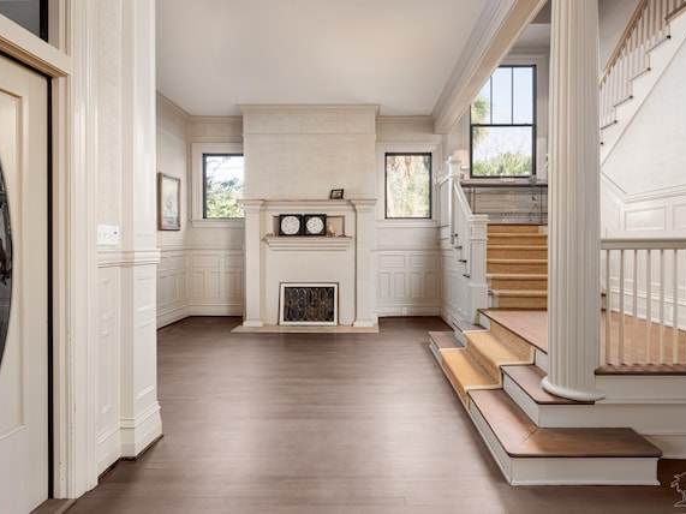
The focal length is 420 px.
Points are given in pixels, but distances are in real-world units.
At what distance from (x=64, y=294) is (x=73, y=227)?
315 millimetres

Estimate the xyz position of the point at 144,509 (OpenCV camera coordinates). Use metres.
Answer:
(-0.89, 1.14, 1.93)

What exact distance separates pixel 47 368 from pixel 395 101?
18.0 ft

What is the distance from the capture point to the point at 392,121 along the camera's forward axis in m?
6.88

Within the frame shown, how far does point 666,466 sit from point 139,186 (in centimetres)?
330

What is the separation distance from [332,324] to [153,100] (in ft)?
13.5

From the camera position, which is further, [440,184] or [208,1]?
[440,184]

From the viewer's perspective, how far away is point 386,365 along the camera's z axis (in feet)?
13.5

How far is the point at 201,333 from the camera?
572 centimetres

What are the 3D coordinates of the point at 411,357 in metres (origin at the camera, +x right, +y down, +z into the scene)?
(0.72, 1.06, 4.42)

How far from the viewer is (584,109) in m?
2.30

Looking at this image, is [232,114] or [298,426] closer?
[298,426]

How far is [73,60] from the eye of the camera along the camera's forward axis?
201 cm

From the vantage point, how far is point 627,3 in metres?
5.13

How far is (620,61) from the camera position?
14.4 feet

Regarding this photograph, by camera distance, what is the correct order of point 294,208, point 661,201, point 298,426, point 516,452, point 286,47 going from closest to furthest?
point 516,452
point 298,426
point 661,201
point 286,47
point 294,208

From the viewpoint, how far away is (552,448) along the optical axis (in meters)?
2.10

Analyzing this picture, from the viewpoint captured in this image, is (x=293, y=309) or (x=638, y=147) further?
(x=293, y=309)

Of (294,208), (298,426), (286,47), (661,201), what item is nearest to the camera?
(298,426)

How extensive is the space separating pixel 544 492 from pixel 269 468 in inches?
54.4

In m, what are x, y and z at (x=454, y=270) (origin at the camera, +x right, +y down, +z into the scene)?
(1.51, 0.19, 5.65)

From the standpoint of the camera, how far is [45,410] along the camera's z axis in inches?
78.2

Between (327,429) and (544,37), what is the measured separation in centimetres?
670
